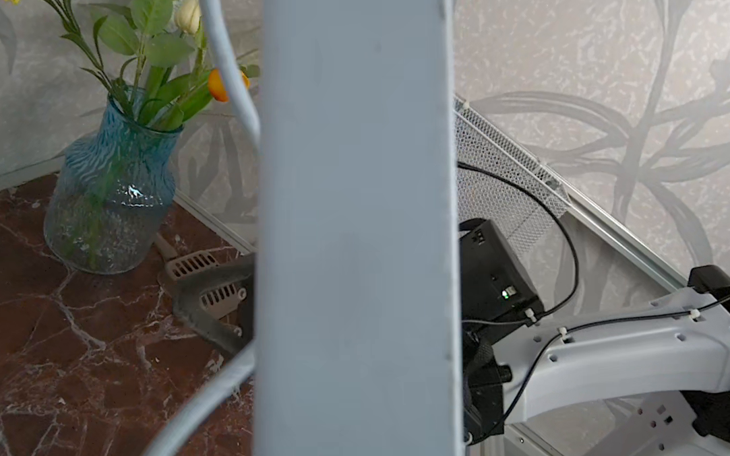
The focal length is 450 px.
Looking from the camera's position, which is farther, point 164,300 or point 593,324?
point 164,300

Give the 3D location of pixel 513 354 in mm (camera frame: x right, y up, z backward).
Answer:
(112, -90, -346)

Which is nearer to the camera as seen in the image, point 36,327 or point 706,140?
point 36,327

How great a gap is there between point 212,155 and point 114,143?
0.310 meters

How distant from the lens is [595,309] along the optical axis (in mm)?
751

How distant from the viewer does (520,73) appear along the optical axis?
0.653m

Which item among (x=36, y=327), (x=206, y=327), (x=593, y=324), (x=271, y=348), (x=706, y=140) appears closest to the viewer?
(x=271, y=348)

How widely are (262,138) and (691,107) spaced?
2.414 feet

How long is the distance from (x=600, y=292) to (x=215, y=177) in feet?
2.237

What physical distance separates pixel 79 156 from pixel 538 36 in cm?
60.3

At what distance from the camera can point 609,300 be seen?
74.1 cm

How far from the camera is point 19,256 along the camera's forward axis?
512mm

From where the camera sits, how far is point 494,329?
0.314 metres

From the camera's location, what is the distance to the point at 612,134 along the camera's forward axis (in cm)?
65.4

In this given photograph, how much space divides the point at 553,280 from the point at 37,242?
2.411 ft

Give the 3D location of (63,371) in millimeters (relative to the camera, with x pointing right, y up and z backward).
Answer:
(-306, -136, -454)

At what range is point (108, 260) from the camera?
1.817ft

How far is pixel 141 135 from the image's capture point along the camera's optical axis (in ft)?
1.619

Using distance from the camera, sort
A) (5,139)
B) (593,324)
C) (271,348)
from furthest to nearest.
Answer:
(5,139), (593,324), (271,348)

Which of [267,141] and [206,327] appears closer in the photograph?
[267,141]

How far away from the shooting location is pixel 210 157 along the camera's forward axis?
805 millimetres

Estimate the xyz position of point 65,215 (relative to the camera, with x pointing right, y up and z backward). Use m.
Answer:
(-0.349, 0.013, -0.521)

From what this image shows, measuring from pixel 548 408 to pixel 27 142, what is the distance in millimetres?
693
